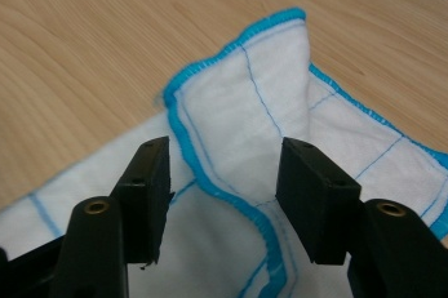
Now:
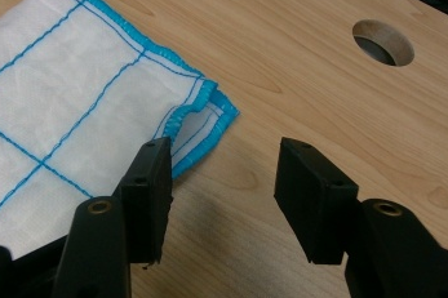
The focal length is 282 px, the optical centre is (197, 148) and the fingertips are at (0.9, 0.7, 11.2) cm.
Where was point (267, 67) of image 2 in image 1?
out of view
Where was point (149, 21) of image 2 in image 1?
[360, 79]
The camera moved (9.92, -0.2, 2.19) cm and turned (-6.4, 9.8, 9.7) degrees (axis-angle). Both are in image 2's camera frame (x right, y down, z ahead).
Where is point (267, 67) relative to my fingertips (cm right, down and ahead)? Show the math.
In image 1: out of view, so can't triangulate
Estimated depth ≈ 18.1 cm
Right of the camera = (x - centre x) · depth / focal length = (267 - 197) · 18.1 / 282 = 4.5 cm
Down from the camera = (y - centre y) · depth / focal length = (67 - 148) · 18.1 / 282 = -5.2 cm
Offset = (right, down, depth) - fingertips = (4.5, -5.2, 18.1) - (0.9, 0.7, 11.2) = (3.6, -5.9, 6.9) cm
Between the fingers? no
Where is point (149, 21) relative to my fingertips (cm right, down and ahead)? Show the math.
In image 1: (360, 79)
Lens distortion: small
Without the rotation = (360, 79) rotated by (6.4, -9.8, -9.7) degrees = (290, 29)
Parallax in x = 290 - 149 = 141 px
Pixels from centre = 290 - 197 = 93 px
Depth = (focal length · move right - pixels from centre · move ahead) / parallax = (282 · 9.92 - 93 · 2.19) / 141 = (2797.44 - 203.67) / 141 = 2593.77 / 141 = 18.4 cm
Right of the camera = (x - centre x) · depth / focal length = (149 - 197) · 18.4 / 282 = -3.1 cm
Down from the camera = (y - centre y) · depth / focal length = (21 - 148) · 18.4 / 282 = -8.3 cm
Offset = (right, down, depth) - fingertips = (-3.1, -8.3, 18.4) - (0.9, 0.7, 11.2) = (-4.0, -9.0, 7.2) cm
Between the fingers? no
